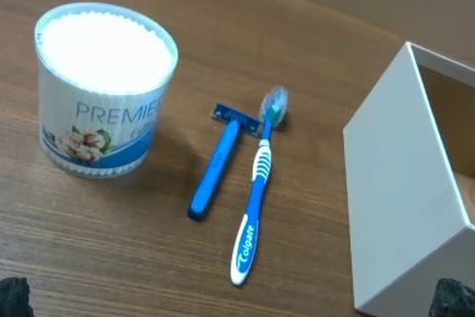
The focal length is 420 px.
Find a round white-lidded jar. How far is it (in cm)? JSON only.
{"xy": [105, 49], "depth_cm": 24.0}
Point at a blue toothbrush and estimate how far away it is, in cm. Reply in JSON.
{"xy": [276, 100], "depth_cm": 36.2}
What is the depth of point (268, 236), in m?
0.288
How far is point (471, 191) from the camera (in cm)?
40.0
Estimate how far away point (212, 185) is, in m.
0.286
